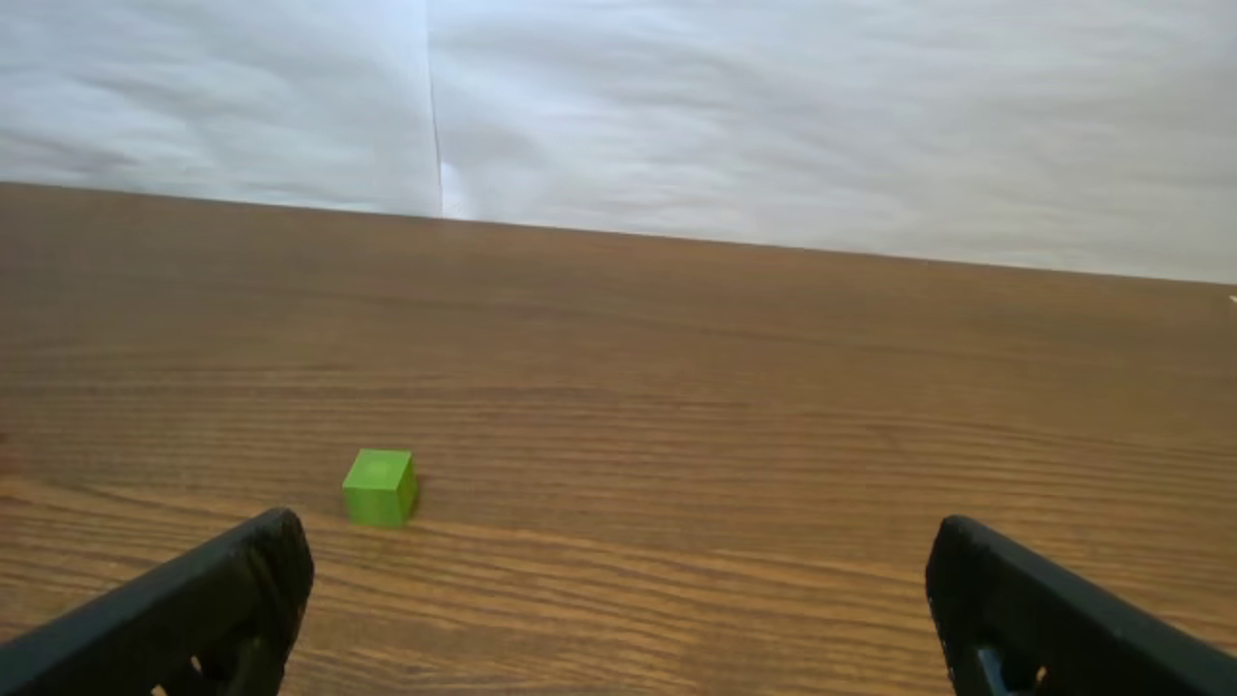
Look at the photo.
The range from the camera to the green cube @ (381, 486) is 30.4 centimetres.
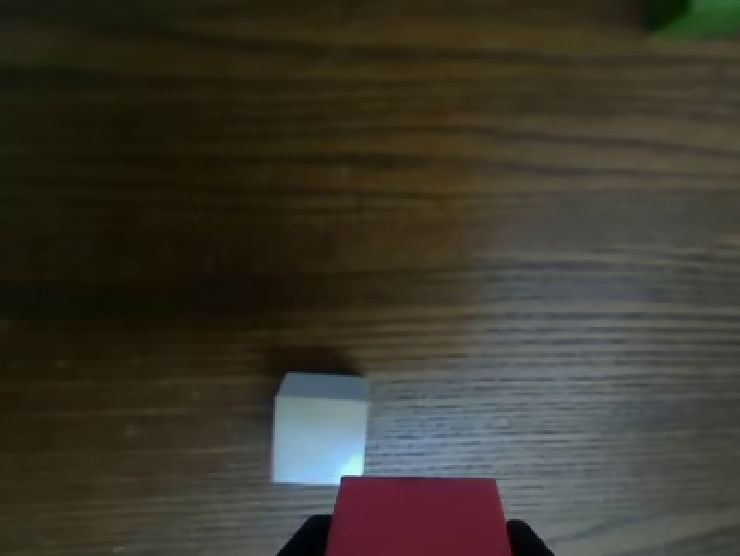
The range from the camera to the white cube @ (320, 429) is 17.4 centimetres.
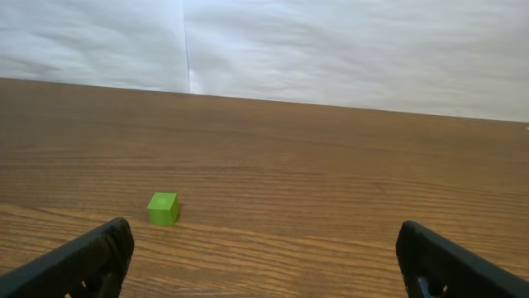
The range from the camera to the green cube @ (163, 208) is 30.5 centimetres.
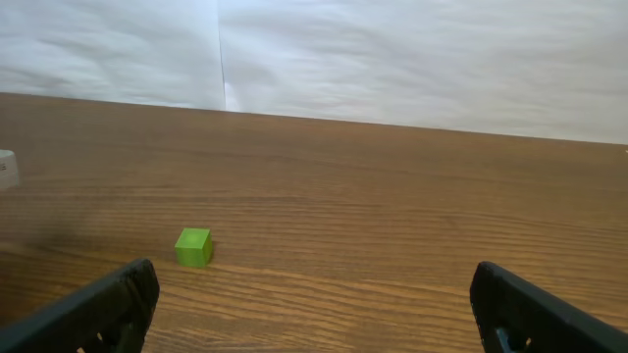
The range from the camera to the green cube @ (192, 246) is 30.5 centimetres.
